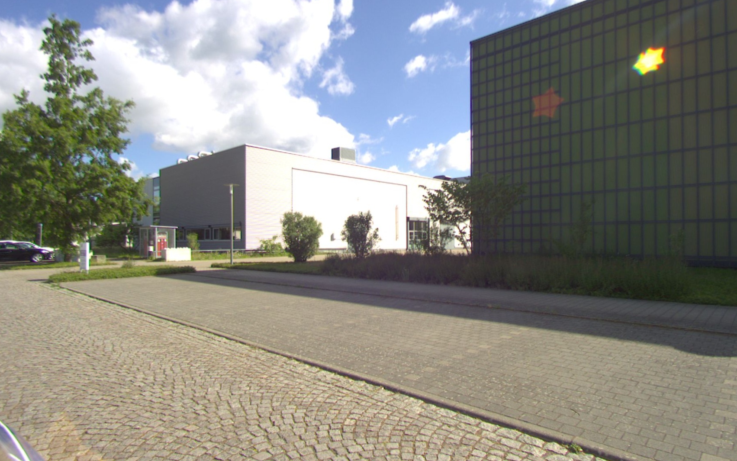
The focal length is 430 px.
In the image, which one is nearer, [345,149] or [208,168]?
[208,168]

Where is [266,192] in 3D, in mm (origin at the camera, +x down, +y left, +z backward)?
(-3017, 8363, -35282)

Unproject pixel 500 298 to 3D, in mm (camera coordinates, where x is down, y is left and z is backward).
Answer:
(1427, -2841, -9346)

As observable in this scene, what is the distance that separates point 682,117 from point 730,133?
4.81ft

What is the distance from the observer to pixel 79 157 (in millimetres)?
23135

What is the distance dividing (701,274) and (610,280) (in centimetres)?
165

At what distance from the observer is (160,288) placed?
12.7 meters

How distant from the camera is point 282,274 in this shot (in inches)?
655

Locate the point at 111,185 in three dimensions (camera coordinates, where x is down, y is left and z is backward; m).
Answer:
(-2.66, 15.44, -25.72)

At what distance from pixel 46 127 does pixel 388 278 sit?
756 inches

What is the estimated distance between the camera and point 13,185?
892 inches

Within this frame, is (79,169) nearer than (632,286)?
No

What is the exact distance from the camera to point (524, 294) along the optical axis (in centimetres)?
990

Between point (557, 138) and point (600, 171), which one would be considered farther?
point (557, 138)

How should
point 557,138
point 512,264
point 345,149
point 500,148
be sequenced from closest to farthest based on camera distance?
point 512,264 → point 557,138 → point 500,148 → point 345,149

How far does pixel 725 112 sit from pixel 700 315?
10.7 m

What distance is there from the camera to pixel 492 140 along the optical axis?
19553mm

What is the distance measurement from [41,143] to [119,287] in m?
13.8

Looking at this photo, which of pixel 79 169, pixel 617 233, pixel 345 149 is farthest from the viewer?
pixel 345 149

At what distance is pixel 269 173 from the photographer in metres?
35.5

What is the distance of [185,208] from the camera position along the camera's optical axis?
135ft

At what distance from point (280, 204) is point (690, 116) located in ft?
92.7

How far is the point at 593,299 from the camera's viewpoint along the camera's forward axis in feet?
29.4
